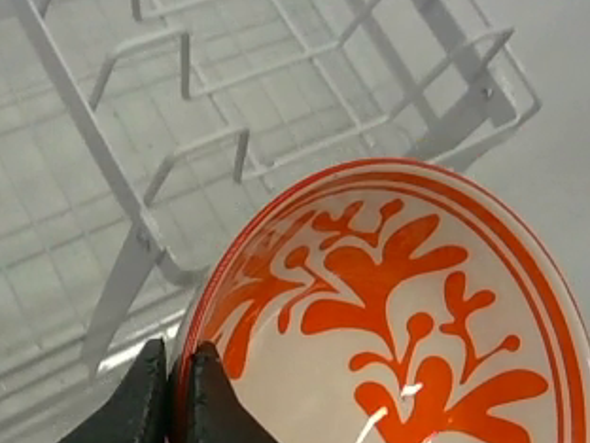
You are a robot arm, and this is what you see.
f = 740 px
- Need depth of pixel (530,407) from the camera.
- about 0.198 metres
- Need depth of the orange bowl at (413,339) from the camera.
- about 0.207 metres
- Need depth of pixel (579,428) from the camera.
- about 0.191 metres
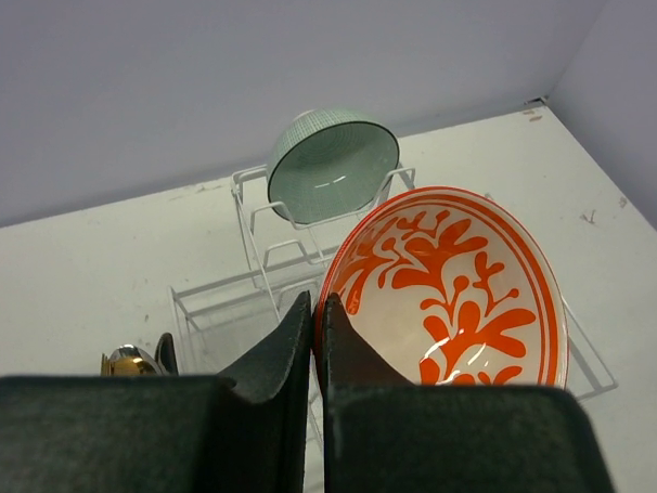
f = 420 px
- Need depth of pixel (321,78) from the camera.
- about 0.620 metres
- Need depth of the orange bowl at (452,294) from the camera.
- about 0.202 metres
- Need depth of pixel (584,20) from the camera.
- about 0.716 metres
